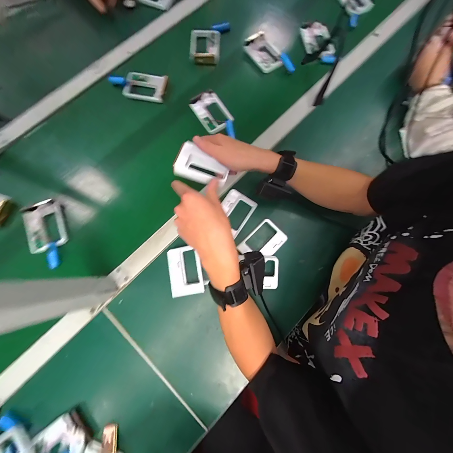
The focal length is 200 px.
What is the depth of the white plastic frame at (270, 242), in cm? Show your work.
Opposite edges: (241, 254), (273, 222)
True size ≈ 9.4 cm
Size in the image = sqrt((273 - 241)^2 + (254 - 222)^2) = 45 px
Distance from the camera = focal length * true size / size in the image = 200 * 9.4 / 45 = 41.8 cm
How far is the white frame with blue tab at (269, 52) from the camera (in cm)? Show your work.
Opposite edges: (252, 34), (291, 73)
True size ≈ 14.4 cm
Size in the image = sqrt((291 - 252)^2 + (73 - 34)^2) = 55 px
Distance from the camera = focal length * true size / size in the image = 200 * 14.4 / 55 = 52.4 cm
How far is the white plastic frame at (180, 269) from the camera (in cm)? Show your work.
Opposite edges: (180, 247), (189, 295)
True size ≈ 9.8 cm
Size in the image = sqrt((189 - 180)^2 + (295 - 247)^2) = 49 px
Distance from the camera = focal length * true size / size in the image = 200 * 9.8 / 49 = 40.0 cm
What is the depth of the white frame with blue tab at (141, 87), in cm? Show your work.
Opposite edges: (107, 78), (167, 85)
True size ≈ 15.1 cm
Size in the image = sqrt((167 - 107)^2 + (85 - 78)^2) = 60 px
Distance from the camera = focal length * true size / size in the image = 200 * 15.1 / 60 = 50.3 cm
